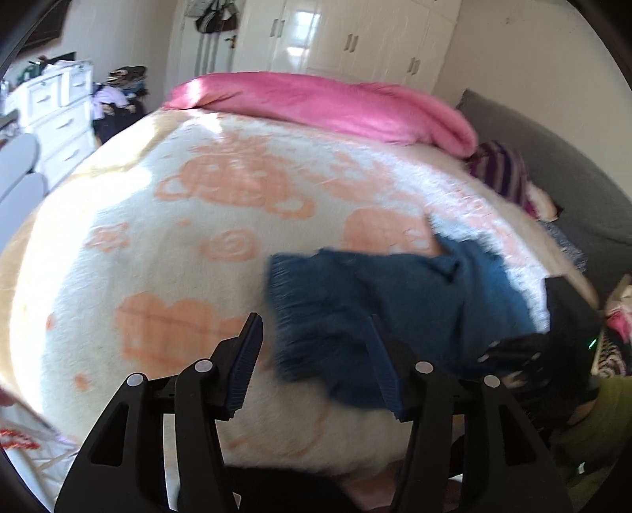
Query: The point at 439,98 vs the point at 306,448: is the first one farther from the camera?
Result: yep
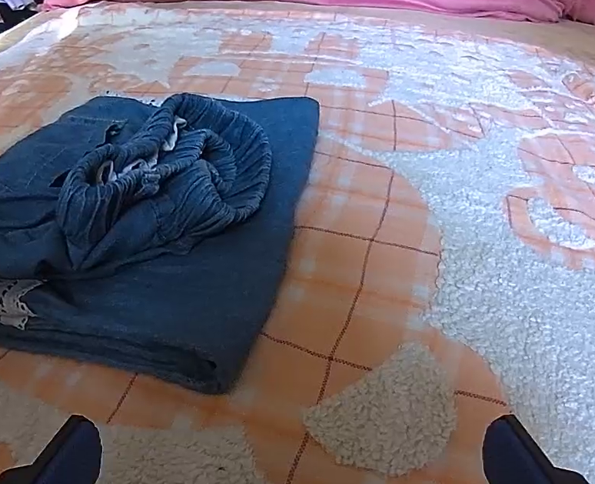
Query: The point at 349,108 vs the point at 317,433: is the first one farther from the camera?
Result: yep
